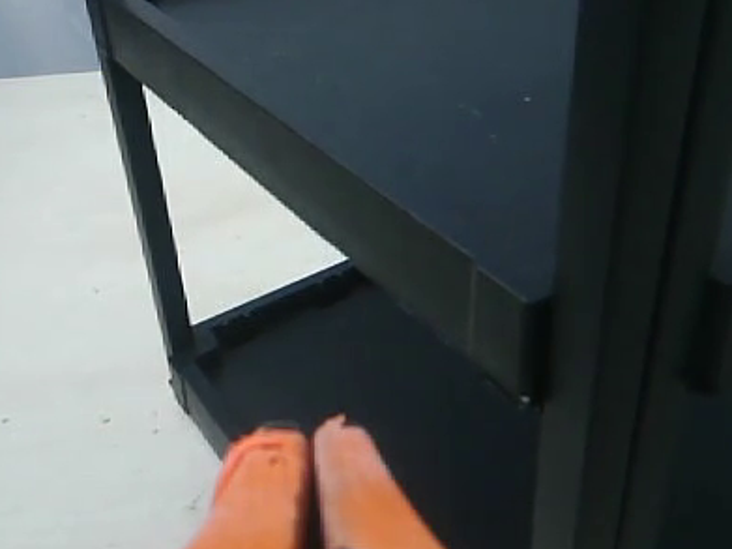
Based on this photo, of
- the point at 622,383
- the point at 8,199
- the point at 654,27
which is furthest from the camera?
the point at 8,199

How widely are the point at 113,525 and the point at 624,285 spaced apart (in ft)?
0.84

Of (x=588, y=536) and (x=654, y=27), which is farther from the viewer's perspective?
(x=588, y=536)

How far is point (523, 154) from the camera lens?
20.0 cm

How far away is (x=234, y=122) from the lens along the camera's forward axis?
0.777ft

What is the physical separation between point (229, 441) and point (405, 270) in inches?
7.20

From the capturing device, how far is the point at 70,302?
1.516ft

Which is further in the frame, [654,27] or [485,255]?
[485,255]

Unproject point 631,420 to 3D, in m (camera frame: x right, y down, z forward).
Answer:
(0.045, 0.025, 0.161)

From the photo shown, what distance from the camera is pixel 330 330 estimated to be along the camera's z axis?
1.384 feet

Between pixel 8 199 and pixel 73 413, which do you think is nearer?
pixel 73 413

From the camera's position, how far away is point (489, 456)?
35.6cm

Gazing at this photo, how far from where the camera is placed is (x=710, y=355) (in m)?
0.16

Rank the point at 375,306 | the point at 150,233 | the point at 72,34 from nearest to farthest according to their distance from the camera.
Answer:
the point at 150,233 → the point at 375,306 → the point at 72,34

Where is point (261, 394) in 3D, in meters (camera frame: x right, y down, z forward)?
(-0.044, 0.050, 0.382)

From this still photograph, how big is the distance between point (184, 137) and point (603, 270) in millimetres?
513

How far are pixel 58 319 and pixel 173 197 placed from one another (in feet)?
0.41

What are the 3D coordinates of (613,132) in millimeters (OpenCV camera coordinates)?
(35, -20, 133)

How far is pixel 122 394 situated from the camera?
0.40 metres

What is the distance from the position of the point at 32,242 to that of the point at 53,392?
137 millimetres

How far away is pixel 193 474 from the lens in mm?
363

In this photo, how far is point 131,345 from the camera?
431 millimetres

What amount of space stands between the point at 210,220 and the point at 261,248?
0.04m
